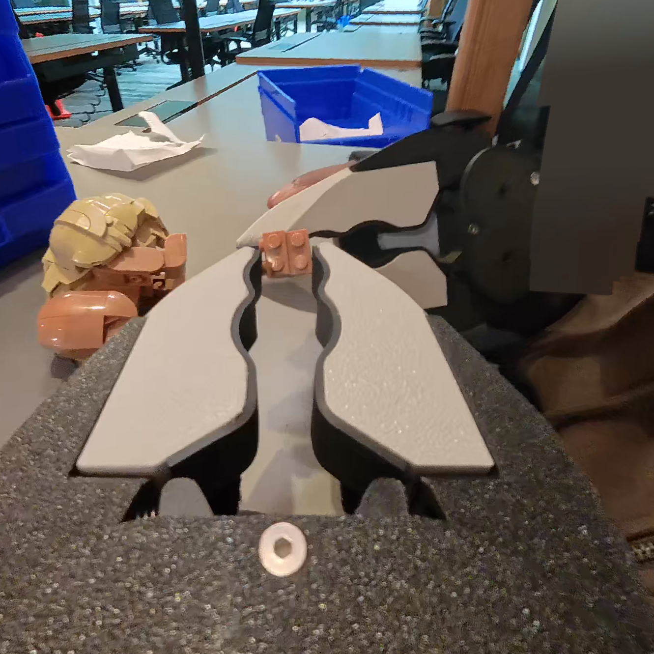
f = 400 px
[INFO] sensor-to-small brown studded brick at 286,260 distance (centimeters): 13.4
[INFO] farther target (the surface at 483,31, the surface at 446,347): surface at 483,31
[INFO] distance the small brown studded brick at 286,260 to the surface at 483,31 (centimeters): 158.2
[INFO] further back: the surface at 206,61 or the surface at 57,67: surface at 206,61
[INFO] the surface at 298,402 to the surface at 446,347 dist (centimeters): 13.7
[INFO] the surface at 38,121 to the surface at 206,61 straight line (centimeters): 489.7
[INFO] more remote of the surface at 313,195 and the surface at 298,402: surface at 298,402
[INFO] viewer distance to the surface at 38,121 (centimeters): 25.3
